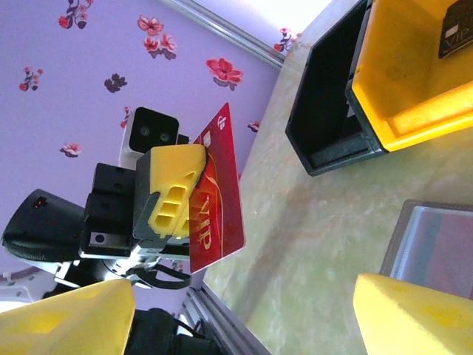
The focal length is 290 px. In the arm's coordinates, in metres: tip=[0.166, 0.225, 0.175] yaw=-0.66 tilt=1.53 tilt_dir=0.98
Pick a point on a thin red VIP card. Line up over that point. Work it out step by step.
Thin red VIP card: at (222, 192)
Going straight down, the gripper lands: right of the image
Gap right in the image ≈ -0.007 m
Gap up in the image ≈ 0.063 m
Image right, in the arm's axes = (cos(yaw), sin(yaw)) = (cos(-0.66), sin(-0.66)) = (0.790, -0.613)
Image up, in the arm's axes = (-sin(yaw), cos(yaw)) = (0.613, 0.790)
Move = gap right × image right + gap up × image up = -0.007 × (0.790, -0.613) + 0.063 × (0.613, 0.790) = (0.033, 0.054) m
Goal = tip + move = (0.166, 0.225) + (0.033, 0.054) = (0.199, 0.279) m
Distance to move = √(0.033² + 0.054²) = 0.063 m
Already lined up (within 0.02 m)? 0.063 ≥ 0.02, so no
